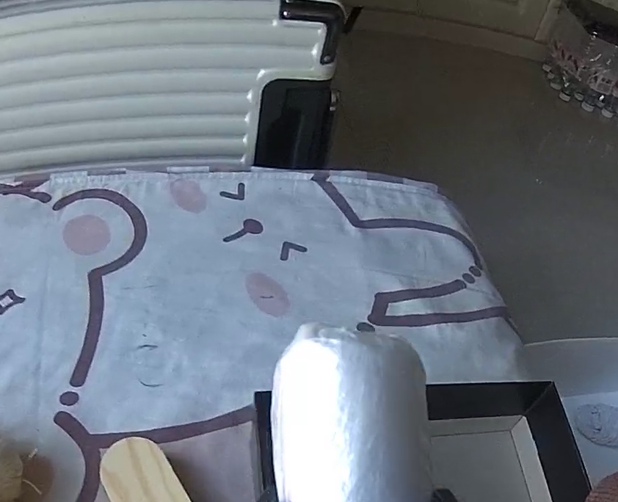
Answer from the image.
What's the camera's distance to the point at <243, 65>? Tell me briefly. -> I'd say 47.8 cm.
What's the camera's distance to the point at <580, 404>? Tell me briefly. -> I'd say 58.6 cm.
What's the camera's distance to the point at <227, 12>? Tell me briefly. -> I'd say 43.8 cm.
